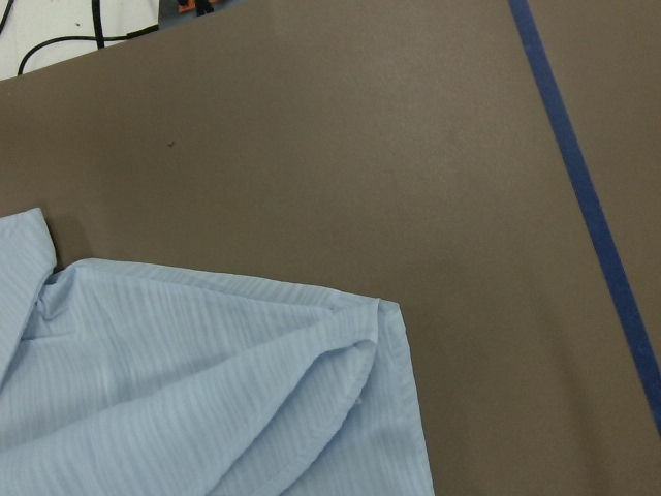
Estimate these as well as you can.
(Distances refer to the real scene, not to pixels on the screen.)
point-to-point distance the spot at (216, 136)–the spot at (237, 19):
0.08 m
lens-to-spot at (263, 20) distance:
0.30 m
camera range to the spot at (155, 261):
0.27 m
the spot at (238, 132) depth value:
0.28 m
